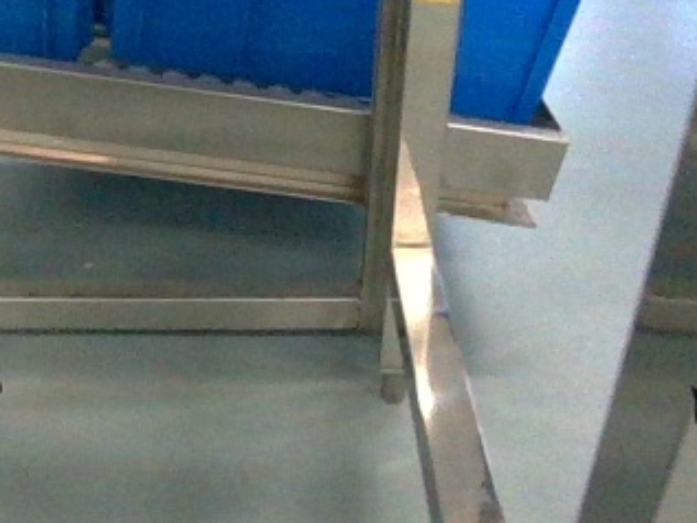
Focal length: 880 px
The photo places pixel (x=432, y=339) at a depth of 0.704 m.
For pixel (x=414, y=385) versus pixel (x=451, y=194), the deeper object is pixel (x=451, y=194).
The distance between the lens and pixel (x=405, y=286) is 0.751 m.
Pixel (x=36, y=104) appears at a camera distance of 0.813 m.
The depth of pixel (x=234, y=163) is 0.867 m.
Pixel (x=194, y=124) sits 0.838 m from the camera.
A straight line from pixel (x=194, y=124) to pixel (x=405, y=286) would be 0.264 m long.
